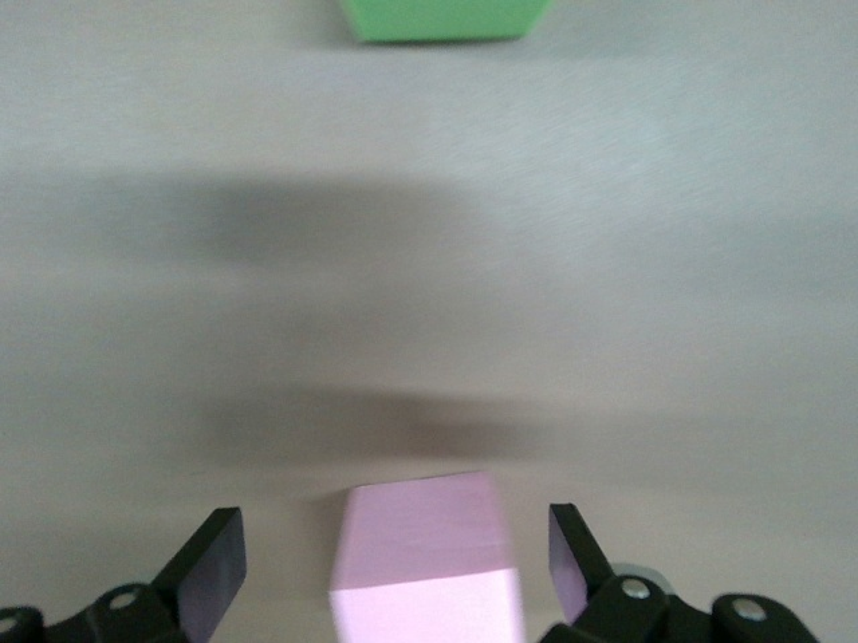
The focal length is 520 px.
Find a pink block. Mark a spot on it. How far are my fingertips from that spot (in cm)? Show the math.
Where the fingertips would meet: at (398, 512), depth ~ 16.4 cm
Pink block: at (424, 569), depth ~ 15.9 cm
Forward = object depth - fingertip depth = 15.9 - 16.4 = -0.5 cm
Right of the fingertips ~ 0.8 cm
Down from the fingertips ~ 1.6 cm
Distance = sqrt(forward**2 + right**2 + down**2) = sqrt((-0.5)**2 + 0.8**2 + 1.6**2) = 1.9 cm
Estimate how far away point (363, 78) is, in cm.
18.3
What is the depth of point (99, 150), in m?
0.191
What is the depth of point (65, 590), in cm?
24.5
